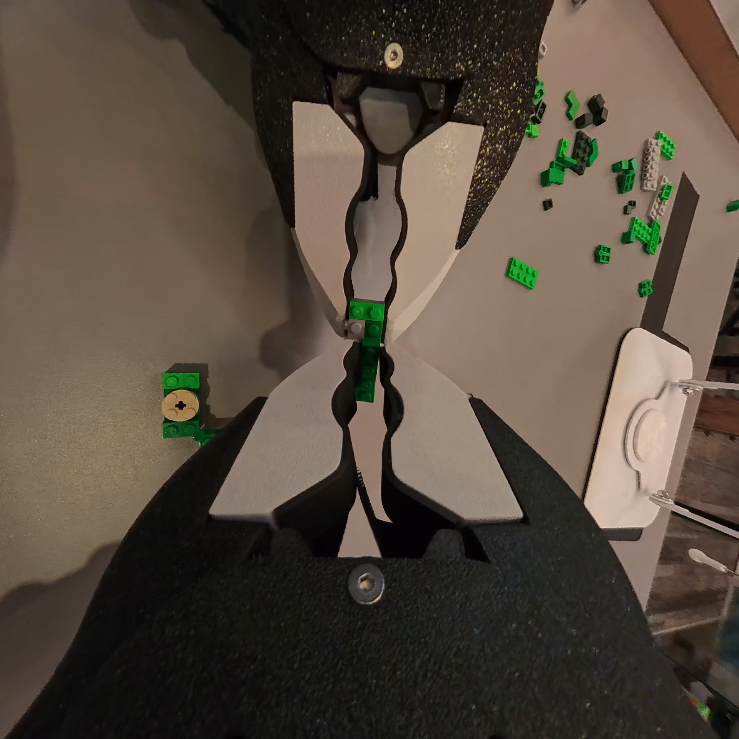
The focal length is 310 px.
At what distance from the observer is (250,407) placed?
0.091 meters

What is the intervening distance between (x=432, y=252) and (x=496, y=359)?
0.163 metres

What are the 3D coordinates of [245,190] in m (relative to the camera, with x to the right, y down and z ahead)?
(-0.069, -0.099, 0.172)

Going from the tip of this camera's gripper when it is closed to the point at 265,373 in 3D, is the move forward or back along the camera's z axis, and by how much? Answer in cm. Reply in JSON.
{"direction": "forward", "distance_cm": 4.3}

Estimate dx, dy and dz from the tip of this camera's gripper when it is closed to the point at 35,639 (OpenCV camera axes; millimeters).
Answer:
(-165, 142, 9)

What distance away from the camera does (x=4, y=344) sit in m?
0.138

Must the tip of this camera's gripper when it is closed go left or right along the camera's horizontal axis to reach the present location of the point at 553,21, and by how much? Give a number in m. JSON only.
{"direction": "right", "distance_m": 0.148}

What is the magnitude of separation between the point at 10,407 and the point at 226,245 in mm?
124

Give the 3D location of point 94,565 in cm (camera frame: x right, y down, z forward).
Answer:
(-14.2, 10.1, 16.0)

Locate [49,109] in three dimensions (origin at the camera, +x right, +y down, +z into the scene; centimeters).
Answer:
(-14.1, -11.5, 13.7)

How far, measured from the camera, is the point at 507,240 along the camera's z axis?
255mm

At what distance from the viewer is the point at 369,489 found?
0.225 m

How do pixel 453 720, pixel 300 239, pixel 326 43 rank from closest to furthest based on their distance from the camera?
pixel 453 720
pixel 326 43
pixel 300 239

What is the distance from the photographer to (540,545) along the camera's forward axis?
58 millimetres

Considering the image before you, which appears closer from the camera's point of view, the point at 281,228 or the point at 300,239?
the point at 300,239

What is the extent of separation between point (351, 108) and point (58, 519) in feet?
0.758

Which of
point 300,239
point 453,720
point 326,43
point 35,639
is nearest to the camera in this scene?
point 453,720

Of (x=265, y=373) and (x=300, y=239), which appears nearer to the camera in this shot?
(x=300, y=239)

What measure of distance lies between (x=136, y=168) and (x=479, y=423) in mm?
195

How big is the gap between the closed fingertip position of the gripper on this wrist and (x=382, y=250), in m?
0.098

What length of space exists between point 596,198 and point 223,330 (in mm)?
351

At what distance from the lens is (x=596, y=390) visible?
12.87 inches

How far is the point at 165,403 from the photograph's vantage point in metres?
0.152

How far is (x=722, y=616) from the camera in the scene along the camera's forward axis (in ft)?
7.920

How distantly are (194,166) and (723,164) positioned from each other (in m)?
0.598

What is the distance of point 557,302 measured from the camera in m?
0.288

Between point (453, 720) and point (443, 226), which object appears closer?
point (453, 720)
